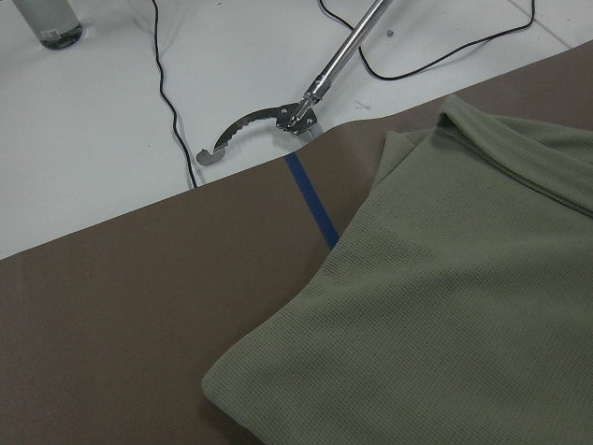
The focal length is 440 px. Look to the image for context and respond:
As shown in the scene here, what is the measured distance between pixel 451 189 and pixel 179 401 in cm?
24.4

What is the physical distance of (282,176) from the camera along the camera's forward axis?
36.0 centimetres

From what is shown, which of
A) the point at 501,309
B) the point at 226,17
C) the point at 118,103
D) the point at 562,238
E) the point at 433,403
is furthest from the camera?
the point at 226,17

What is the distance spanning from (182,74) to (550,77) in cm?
46.1

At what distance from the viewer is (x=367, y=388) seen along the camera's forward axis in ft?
0.862

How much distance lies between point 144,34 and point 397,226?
1.868 ft

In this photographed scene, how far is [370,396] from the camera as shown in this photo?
26.0 centimetres

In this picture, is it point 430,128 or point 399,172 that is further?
point 430,128

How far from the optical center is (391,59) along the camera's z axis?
1.925ft

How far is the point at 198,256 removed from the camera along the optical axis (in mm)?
329

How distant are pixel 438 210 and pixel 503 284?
2.73 inches

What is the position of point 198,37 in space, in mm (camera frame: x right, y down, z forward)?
(-149, -282, 665)

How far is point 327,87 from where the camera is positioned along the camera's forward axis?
53.1cm

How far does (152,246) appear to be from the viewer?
0.339 metres

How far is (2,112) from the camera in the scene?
2.041 ft

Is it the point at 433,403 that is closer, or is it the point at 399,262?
the point at 433,403

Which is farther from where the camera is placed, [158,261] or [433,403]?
[158,261]

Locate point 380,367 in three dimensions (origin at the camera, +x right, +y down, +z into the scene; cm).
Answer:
(5.2, 9.0, 26.8)

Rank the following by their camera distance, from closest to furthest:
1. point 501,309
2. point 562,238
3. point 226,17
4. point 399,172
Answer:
point 501,309, point 562,238, point 399,172, point 226,17

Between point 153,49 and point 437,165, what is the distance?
0.507 meters

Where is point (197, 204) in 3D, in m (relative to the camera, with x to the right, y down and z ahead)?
(-0.081, -0.015, 0.355)

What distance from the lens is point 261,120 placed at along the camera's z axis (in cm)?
54.4

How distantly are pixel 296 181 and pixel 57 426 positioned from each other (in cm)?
23.6
